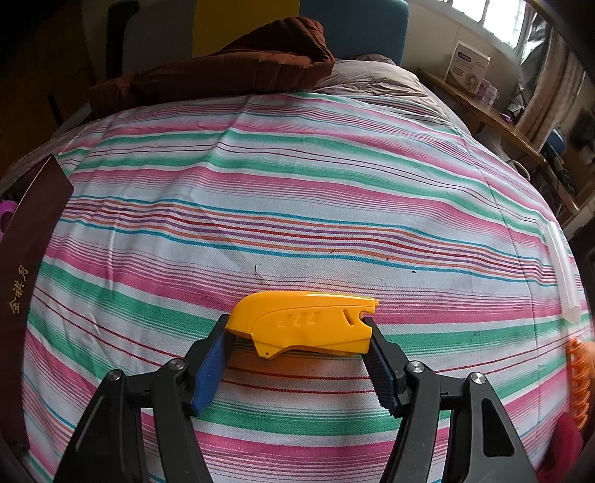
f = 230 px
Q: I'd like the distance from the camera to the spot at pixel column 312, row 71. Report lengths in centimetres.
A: About 21.1 centimetres
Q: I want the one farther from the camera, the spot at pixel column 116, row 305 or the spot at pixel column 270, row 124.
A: The spot at pixel column 270, row 124
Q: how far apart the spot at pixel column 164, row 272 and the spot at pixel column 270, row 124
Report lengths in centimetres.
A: About 18.6 centimetres
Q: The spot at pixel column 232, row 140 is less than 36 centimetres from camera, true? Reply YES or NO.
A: YES
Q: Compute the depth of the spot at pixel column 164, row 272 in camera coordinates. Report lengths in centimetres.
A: About 12.5 centimetres
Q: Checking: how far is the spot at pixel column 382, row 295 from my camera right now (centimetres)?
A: About 13.1 centimetres
